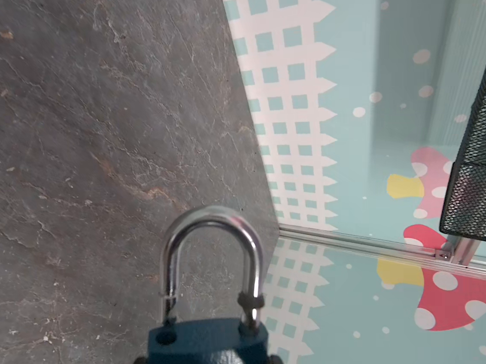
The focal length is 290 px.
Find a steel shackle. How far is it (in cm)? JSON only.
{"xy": [221, 217], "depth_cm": 9.0}
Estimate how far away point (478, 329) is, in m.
0.616
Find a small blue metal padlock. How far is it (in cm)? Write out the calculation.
Location: (207, 356)
Opposite edges: (154, 328), (265, 329)
Size in pixels = sqrt((265 - 154)**2 + (329 - 328)**2) = 111 px
True size ~ 3.5 cm
Depth = focal length * true size / size in pixels = 290 * 3.5 / 111 = 9.1 cm
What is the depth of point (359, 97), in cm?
52.6
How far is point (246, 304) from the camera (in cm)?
8.9
